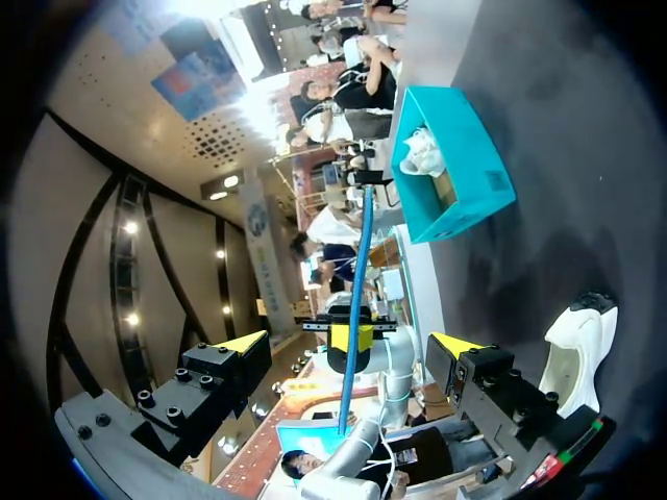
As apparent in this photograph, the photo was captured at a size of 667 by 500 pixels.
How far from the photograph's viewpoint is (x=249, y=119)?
4.415 meters

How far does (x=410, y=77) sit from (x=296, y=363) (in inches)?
260.66

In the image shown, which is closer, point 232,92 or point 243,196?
point 232,92

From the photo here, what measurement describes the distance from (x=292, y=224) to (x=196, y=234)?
3.160 metres

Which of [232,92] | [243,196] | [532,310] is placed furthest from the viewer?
[243,196]

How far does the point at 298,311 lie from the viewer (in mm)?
7236

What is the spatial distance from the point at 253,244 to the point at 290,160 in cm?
277.5

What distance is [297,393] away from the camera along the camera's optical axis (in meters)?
4.421

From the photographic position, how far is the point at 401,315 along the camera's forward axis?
4.929 feet

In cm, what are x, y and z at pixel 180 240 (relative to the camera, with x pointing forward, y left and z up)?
(445.6, 433.7, 41.7)

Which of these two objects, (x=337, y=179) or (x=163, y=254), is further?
(x=337, y=179)

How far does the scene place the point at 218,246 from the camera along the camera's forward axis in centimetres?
594.7

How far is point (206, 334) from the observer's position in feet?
14.727

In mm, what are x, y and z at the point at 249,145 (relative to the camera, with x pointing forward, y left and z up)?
(5092, 2746, 3083)

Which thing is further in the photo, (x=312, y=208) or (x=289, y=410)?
(x=312, y=208)

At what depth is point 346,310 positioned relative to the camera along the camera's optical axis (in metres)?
0.329

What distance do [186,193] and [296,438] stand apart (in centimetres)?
719.2

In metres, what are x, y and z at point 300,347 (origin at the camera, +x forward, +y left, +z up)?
(6.345, 1.496, -2.858)

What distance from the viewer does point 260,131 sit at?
4.866 metres

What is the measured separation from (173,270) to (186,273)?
0.428 meters

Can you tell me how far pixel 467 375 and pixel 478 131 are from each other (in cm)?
46.0

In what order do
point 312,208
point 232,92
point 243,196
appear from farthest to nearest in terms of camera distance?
point 312,208, point 243,196, point 232,92

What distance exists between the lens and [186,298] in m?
4.184
